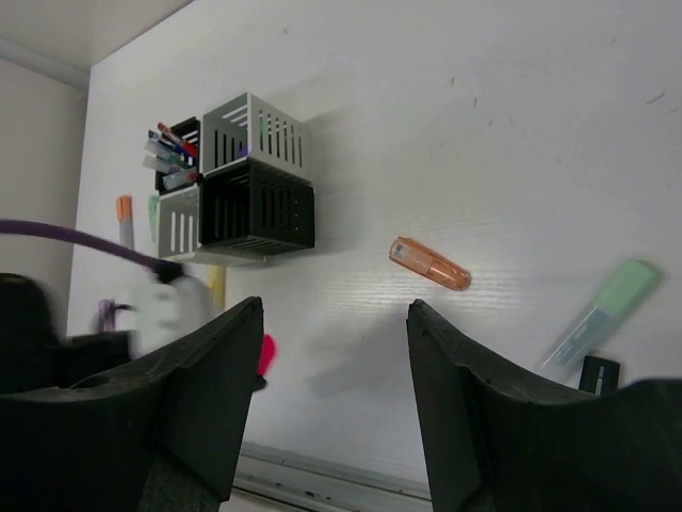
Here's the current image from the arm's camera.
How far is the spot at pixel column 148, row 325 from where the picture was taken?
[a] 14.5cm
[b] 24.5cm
b
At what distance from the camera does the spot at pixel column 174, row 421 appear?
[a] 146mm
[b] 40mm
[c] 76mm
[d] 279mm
c
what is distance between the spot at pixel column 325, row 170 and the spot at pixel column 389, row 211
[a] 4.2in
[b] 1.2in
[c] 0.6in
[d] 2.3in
a
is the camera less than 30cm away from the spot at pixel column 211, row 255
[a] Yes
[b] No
b
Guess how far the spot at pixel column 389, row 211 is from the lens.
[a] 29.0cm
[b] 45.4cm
b
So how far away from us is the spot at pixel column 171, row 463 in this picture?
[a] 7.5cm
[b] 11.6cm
a
